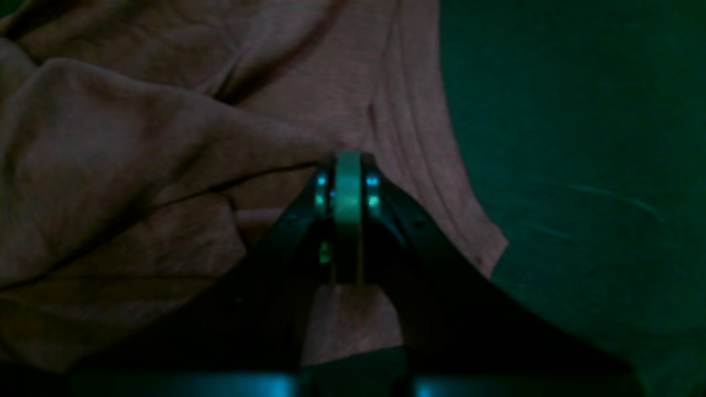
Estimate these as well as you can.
Q: Distance of the spot at pixel <101, 261> from the lens, in m? Leave out the unit.
A: 0.136
Q: What is the distance between the camera and the spot at pixel <567, 38>, in m? Leave out the unit.
A: 0.135
Q: Please determine how far apart the spot at pixel <579, 270> and the spot at pixel <70, 75> are. Answer in m. Leave out the unit.
A: 0.250
Q: the depth at the spot at pixel <445, 222>, in m? Leave out the unit.
A: 0.137
Q: What's the camera's distance to the spot at pixel <70, 75>, in m? Leave out the unit.
A: 0.133
Q: Tell me the distance from the viewpoint to the spot at pixel <579, 270>. Answer in m. Leave out the unit.
A: 0.143
Q: what is distance of the spot at pixel <534, 273> to the camera
Answer in m. Leave out the unit.
A: 0.143
